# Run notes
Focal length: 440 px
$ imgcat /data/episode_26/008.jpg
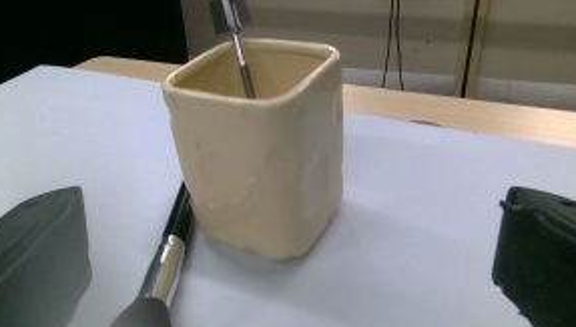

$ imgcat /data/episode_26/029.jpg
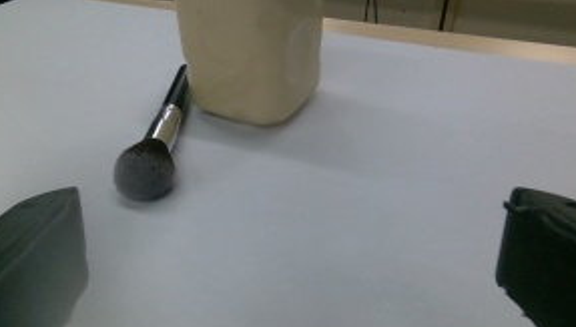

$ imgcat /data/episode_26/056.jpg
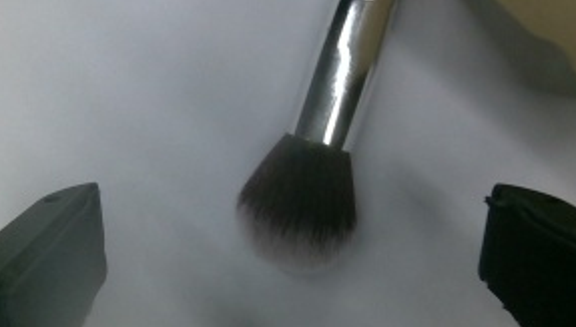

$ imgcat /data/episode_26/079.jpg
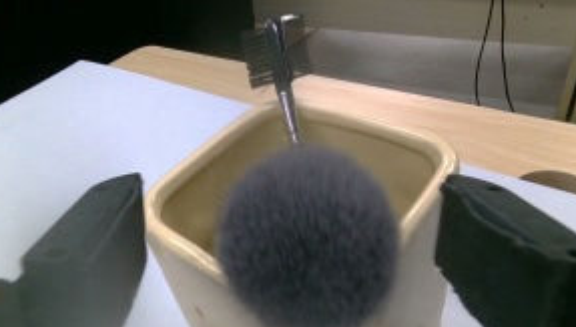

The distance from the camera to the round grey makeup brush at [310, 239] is sixty-seven millimetres.
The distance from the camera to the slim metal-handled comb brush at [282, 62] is one hundred sixty-nine millimetres.
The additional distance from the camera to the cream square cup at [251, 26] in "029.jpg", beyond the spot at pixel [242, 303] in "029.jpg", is sixty-nine millimetres.
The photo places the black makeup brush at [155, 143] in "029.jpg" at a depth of two hundred fifty-two millimetres.
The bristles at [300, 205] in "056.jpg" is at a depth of one hundred sixteen millimetres.
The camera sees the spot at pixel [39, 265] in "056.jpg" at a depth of sixty-four millimetres.
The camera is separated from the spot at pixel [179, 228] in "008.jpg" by two hundred seventy-four millimetres.
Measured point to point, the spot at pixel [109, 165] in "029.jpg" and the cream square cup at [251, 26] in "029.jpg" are one hundred twenty-seven millimetres apart.
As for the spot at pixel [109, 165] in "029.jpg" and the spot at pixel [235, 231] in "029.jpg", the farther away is the spot at pixel [109, 165] in "029.jpg".
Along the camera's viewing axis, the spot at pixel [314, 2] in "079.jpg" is one thousand five hundred sixty-one millimetres out.
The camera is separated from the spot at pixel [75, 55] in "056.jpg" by one hundred forty-five millimetres.
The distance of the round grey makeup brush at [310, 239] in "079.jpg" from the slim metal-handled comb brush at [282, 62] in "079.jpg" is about one hundred fourteen millimetres.
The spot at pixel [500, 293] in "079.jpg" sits seventy-nine millimetres from the camera.
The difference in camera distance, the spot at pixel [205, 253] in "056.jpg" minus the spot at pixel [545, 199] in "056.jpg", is fifty-nine millimetres.
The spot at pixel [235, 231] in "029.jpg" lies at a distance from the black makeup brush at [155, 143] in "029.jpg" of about seventy-four millimetres.
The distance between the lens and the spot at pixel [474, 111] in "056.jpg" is one hundred thirty-five millimetres.
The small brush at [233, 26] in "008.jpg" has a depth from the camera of two hundred sixty-nine millimetres.
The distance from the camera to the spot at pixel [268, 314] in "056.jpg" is one hundred forty-seven millimetres.
